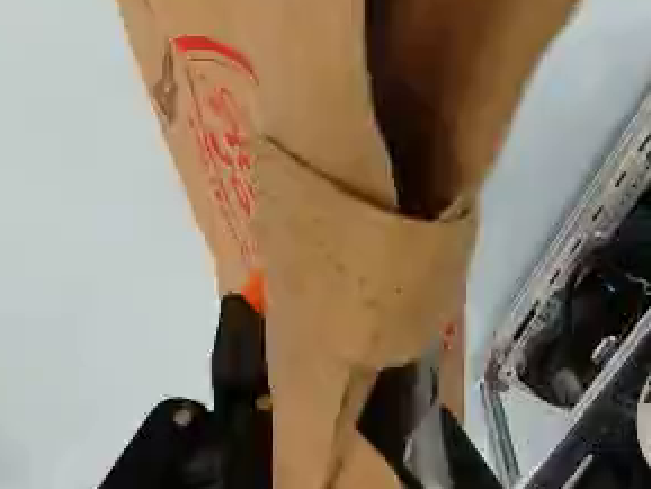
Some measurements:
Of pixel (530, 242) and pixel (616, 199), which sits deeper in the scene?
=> pixel (530, 242)
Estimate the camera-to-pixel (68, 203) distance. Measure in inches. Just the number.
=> 33.4
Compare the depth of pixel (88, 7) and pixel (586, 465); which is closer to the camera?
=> pixel (586, 465)
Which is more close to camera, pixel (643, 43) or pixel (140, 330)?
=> pixel (643, 43)
